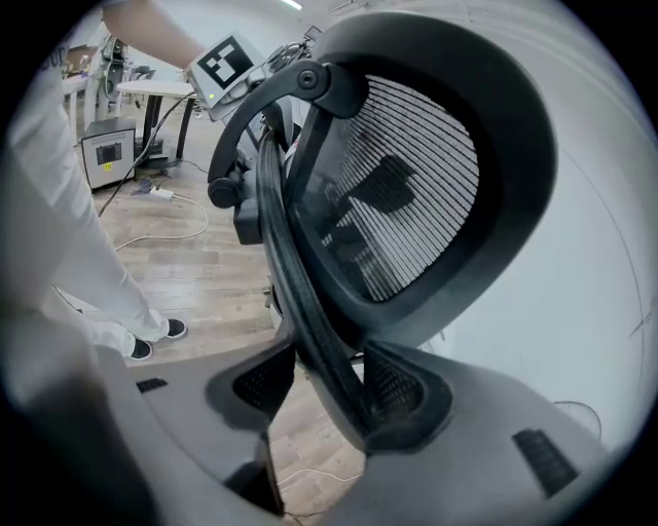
Range to the point at (191, 234)? (Unit: millimetres) A rough figure will do. Tell me briefly.
=> Close to 910 mm.
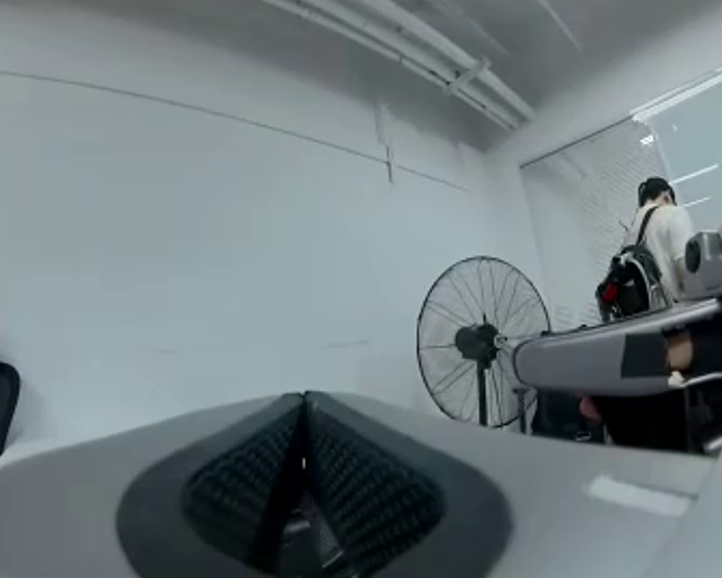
Range to the point at (422, 127)? (Unit: millimetres) A rough figure will do. Tell me briefly.
=> Close to 2530 mm.
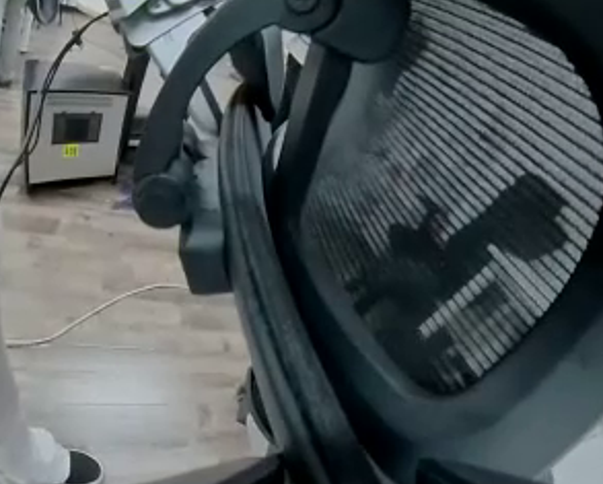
Range to the point at (93, 404)? (Unit: millimetres) A rough figure will do. Tell me briefly.
=> Close to 808 mm.
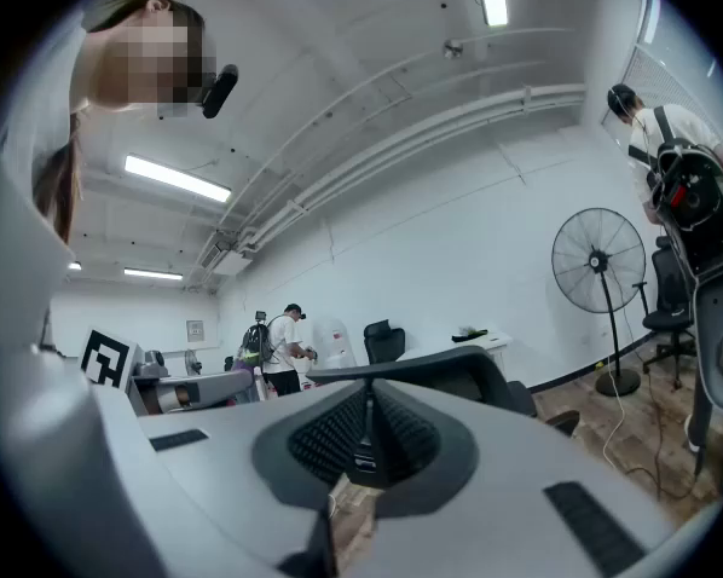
Range to the point at (533, 288)? (Unit: millimetres) A rough figure will do. Tell me briefly.
=> Close to 1375 mm.
